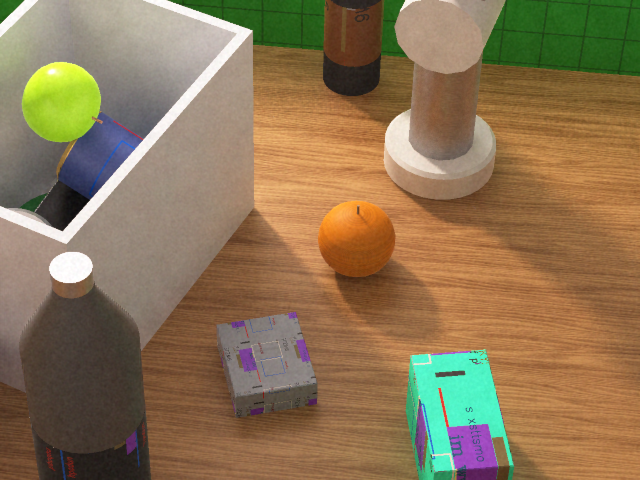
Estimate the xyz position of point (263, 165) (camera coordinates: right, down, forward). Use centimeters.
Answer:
(-5.6, -7.4, 177.3)

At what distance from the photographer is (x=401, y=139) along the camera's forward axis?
1.75 m

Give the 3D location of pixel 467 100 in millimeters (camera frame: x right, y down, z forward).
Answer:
(140, -132, 1685)

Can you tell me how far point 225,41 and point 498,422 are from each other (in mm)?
421

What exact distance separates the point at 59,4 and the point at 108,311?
46.1 centimetres

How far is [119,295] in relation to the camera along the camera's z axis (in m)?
1.51

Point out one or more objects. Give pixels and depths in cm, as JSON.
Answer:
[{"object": "bottle", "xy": [84, 381], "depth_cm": 126.9}]

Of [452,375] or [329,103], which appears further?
[329,103]

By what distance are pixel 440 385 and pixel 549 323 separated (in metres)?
0.19

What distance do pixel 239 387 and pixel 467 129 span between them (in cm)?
36.4

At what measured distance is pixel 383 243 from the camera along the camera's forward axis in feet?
5.35

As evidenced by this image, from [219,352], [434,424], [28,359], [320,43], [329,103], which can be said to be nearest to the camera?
[28,359]

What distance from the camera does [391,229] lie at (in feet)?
5.39

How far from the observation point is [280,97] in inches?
72.63

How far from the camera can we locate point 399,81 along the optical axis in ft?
6.12

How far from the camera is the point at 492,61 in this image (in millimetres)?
2130

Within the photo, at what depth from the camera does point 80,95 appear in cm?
154.5

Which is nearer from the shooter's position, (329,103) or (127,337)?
(127,337)
